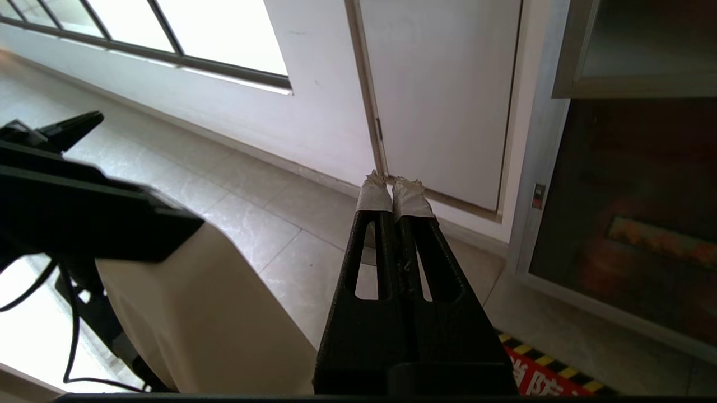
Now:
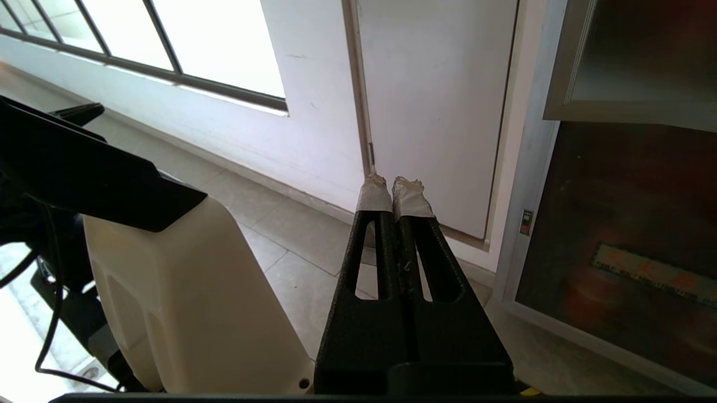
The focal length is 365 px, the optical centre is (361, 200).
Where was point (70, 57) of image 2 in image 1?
[72, 43]
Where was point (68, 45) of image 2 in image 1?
[69, 31]
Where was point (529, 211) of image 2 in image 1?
[541, 185]
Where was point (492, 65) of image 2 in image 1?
[500, 32]
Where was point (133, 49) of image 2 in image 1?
[133, 32]
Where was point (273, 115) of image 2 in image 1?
[277, 94]
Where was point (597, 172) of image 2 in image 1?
[612, 144]
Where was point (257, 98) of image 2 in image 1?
[260, 77]
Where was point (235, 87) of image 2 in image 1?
[237, 67]
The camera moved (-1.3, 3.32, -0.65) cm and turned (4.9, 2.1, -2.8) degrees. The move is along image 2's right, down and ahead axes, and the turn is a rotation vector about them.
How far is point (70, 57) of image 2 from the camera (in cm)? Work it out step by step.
Match in image 1: (72, 43)
Lens distortion: too large to triangulate
Estimated depth ≈ 303.9 cm
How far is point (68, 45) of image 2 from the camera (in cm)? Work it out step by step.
Match in image 1: (69, 31)
Lens distortion: too large to triangulate
Estimated depth ≈ 307.5 cm
